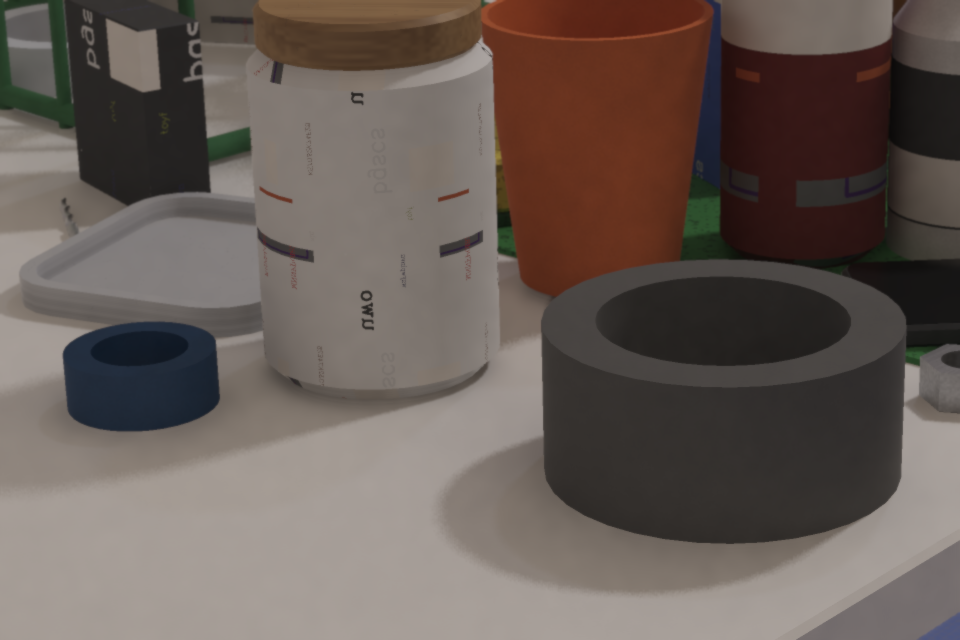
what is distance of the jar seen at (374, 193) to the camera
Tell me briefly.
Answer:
Looks like 77.4cm.
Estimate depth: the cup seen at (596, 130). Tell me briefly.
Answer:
The cup seen at (596, 130) sits about 85.0cm away.
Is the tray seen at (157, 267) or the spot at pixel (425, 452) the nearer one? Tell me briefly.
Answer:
The spot at pixel (425, 452) sits closer.
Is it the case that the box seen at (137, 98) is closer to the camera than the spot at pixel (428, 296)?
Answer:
no
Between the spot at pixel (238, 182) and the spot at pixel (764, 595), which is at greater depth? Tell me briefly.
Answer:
The spot at pixel (238, 182), it's more distant.
